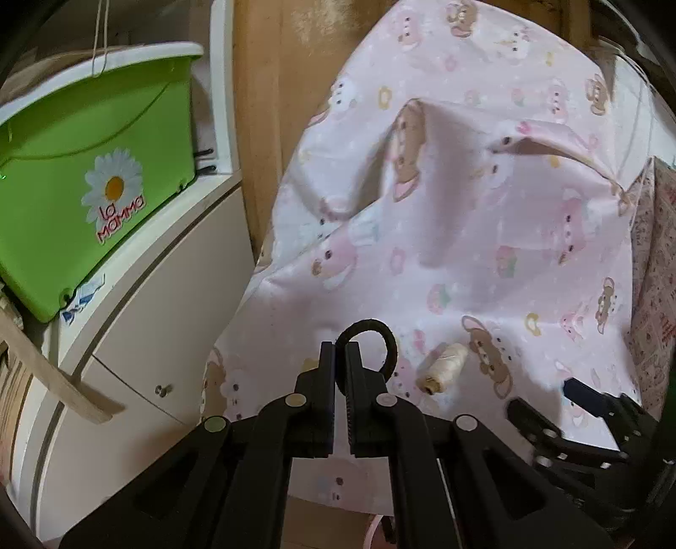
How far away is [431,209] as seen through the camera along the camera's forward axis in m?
0.207

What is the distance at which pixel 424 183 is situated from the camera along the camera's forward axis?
20.0 centimetres

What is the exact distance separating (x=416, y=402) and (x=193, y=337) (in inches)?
16.15

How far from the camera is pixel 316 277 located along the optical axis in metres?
0.204

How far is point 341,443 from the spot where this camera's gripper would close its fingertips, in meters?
0.094

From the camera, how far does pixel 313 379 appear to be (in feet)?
0.300

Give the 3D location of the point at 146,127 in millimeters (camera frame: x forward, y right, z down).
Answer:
(246, -271, -220)

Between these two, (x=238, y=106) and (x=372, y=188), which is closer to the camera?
(x=372, y=188)

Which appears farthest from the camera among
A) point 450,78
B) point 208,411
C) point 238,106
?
point 238,106

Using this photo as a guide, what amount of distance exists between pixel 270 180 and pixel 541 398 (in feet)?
2.322

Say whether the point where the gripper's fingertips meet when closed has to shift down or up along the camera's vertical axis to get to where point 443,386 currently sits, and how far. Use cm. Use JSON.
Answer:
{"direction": "down", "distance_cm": 5.1}

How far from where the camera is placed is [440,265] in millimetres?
237

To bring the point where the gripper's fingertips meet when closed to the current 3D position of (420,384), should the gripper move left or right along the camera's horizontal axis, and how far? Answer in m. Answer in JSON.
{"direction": "right", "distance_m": 0.073}

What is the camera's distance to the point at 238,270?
1.832 feet

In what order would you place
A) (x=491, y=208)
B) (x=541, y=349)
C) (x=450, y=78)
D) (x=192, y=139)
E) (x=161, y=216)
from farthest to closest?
(x=192, y=139), (x=161, y=216), (x=450, y=78), (x=541, y=349), (x=491, y=208)

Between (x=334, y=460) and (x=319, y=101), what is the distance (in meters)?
0.622

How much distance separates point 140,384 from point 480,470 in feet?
1.422

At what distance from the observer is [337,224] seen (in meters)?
0.290

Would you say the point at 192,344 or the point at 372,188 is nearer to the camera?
the point at 372,188

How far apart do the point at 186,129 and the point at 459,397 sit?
1.778ft

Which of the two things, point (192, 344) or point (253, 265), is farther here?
point (253, 265)

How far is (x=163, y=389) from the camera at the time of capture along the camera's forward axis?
35.0 centimetres

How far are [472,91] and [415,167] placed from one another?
9.45 inches

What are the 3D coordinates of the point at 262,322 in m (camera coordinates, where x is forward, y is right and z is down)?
(0.208, -0.061, 0.033)

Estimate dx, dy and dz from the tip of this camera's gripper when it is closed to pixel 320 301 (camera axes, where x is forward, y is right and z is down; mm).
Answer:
(89, -14, -18)

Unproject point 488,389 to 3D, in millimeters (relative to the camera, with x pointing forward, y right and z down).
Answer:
(198, 143, 101)

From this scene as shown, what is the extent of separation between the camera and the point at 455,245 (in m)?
0.220
